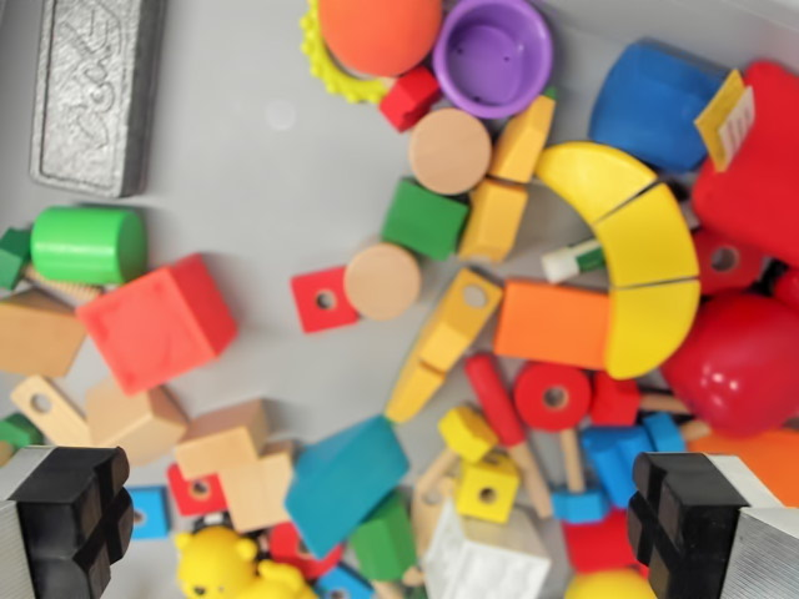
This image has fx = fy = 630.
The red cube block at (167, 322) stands 0.052 m high.
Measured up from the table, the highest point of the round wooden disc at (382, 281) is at 0.043 m.
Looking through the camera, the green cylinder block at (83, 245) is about 0.339 m away.
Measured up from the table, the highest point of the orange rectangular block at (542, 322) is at 0.022 m.
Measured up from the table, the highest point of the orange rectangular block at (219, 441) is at 0.043 m.
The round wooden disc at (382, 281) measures 0.042 m across.
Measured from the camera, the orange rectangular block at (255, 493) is 0.398 m away.
